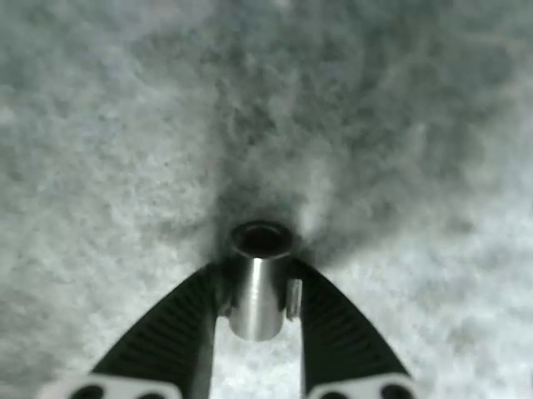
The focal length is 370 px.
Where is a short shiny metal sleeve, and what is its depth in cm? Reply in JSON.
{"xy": [256, 266], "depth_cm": 10.6}
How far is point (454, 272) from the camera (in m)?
0.116
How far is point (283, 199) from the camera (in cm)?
11.3
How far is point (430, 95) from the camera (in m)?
0.093
